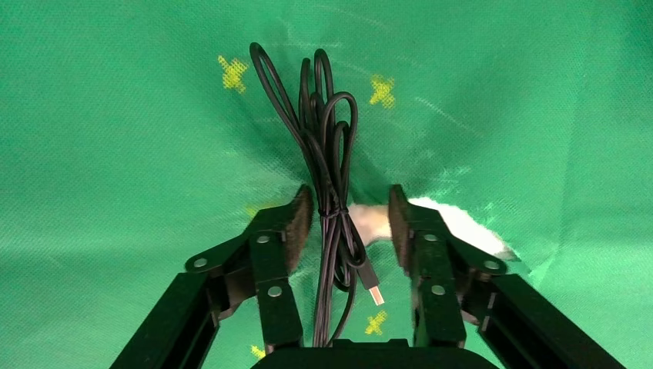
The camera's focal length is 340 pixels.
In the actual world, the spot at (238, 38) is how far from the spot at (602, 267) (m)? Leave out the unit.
0.213

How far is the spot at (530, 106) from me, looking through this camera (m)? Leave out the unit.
0.151

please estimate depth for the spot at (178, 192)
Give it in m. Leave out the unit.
0.152

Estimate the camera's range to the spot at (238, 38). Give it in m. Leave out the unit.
0.137

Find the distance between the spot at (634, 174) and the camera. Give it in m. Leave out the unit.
0.163

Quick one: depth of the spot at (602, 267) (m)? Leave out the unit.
0.176

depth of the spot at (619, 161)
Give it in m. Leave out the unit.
0.160

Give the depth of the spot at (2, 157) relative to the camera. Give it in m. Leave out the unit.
0.144

